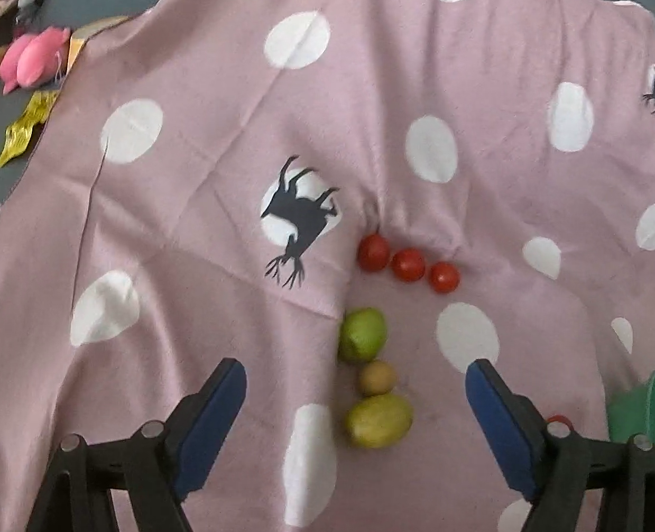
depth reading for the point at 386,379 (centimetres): 20
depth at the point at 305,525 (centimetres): 13
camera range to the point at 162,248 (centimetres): 23
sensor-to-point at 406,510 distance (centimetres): 16
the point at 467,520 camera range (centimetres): 16
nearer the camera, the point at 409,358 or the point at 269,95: point at 409,358
